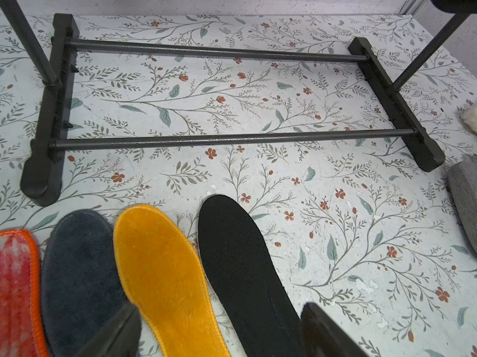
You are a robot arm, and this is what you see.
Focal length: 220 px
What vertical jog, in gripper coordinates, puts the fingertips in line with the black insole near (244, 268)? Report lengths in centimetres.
9.4 down

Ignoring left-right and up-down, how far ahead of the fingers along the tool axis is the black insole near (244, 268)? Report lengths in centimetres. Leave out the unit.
11.8

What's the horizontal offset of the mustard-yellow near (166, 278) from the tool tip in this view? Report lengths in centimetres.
6.2 left

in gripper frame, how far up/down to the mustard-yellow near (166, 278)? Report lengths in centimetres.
8.9 down

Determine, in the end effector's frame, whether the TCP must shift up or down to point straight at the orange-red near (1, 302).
down

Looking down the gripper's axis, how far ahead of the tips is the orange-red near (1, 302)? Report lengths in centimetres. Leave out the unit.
7.1

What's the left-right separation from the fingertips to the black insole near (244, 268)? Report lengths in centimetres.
1.9 right

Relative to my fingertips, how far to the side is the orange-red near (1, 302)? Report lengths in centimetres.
20.6 left

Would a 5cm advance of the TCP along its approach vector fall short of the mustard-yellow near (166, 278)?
yes

